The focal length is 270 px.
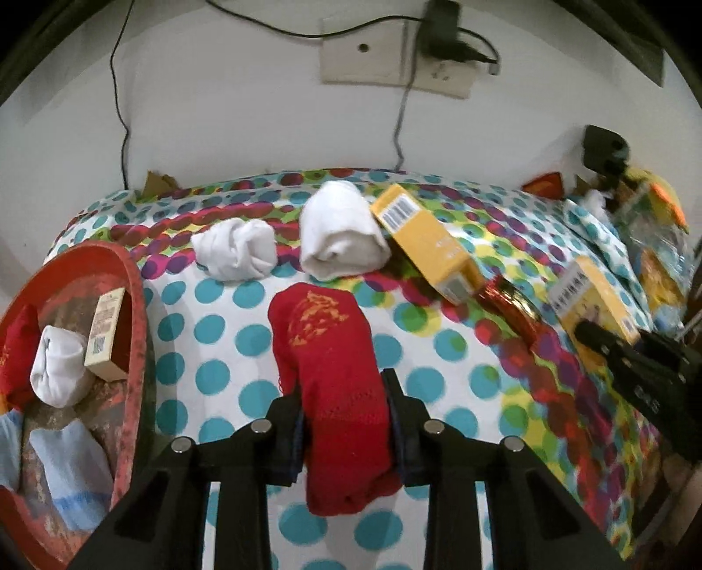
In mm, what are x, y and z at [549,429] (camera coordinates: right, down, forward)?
(122, 77, 114)

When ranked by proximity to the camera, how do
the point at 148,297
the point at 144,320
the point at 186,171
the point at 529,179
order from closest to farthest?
the point at 144,320 → the point at 148,297 → the point at 186,171 → the point at 529,179

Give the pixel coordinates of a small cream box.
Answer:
[103,333]

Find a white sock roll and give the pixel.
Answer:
[58,372]

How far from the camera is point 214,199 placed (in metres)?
0.242

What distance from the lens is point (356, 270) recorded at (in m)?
0.177

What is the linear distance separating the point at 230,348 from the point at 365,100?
0.834ft

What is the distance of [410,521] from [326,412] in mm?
76

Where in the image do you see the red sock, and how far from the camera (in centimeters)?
(333,376), 8.7 centimeters

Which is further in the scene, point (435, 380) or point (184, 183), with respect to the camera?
point (184, 183)

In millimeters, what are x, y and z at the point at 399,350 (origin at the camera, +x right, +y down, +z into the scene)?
(29, 28, 148)

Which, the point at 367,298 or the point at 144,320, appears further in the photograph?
the point at 367,298

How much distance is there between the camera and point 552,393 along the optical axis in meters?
0.128

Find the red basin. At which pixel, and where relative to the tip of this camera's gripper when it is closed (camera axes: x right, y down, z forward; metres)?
(137, 305), offset (-0.117, -0.033, -0.013)

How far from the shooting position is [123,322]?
126 millimetres

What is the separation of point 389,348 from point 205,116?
28.6 centimetres

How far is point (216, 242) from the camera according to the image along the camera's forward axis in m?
0.155

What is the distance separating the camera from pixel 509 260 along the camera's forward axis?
0.200 meters

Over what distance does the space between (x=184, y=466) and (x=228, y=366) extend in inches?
3.45

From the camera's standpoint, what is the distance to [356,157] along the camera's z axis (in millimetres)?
268

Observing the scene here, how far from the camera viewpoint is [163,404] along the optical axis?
0.392 feet

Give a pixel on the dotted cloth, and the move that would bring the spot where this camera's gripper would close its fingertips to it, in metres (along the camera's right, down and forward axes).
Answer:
[210,315], offset (-0.087, -0.026, 0.027)
